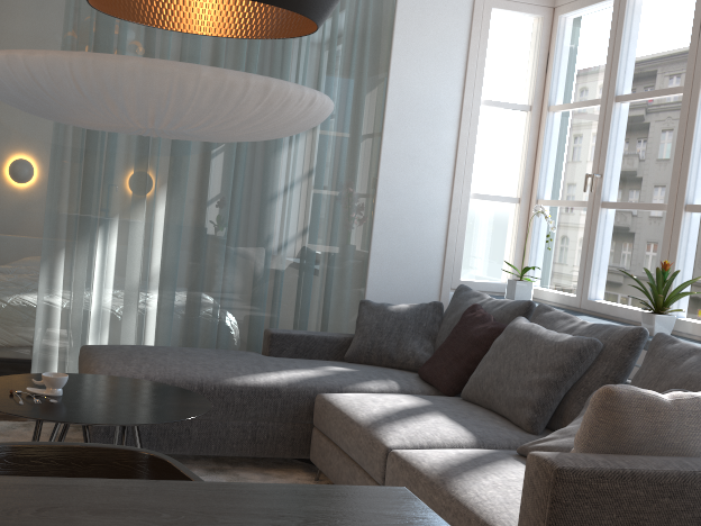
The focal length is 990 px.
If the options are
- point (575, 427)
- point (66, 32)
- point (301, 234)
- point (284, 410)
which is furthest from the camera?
point (301, 234)

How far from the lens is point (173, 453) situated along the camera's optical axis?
422 centimetres

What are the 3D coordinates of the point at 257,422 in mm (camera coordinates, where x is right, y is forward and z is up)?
(-407, 4323, -699)

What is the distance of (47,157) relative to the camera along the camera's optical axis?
5059mm

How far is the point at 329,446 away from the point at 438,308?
1344 millimetres

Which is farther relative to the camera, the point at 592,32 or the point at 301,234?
the point at 592,32

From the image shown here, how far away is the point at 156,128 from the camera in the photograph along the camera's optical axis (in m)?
3.79

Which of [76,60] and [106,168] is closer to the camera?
[76,60]

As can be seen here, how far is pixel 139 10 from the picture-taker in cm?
129

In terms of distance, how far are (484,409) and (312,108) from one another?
1.44 meters

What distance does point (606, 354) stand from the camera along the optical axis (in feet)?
12.6

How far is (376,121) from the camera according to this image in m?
5.57

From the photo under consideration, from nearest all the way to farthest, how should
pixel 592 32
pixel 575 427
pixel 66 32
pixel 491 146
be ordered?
pixel 575 427, pixel 66 32, pixel 592 32, pixel 491 146

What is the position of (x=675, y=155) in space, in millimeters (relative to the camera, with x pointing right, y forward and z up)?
(1461, 4598, 479)

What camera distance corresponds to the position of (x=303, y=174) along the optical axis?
5.47m

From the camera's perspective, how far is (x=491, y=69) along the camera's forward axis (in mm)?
33097

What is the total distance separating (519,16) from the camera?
139 feet

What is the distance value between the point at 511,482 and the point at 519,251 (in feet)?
9.80

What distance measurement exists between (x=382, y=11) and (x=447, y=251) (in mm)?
1375

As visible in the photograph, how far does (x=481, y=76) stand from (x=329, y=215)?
3.85 feet

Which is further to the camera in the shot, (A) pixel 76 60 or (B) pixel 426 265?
(B) pixel 426 265

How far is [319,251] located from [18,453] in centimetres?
363

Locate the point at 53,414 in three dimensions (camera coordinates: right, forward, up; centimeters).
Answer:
(-94, 309, -48)
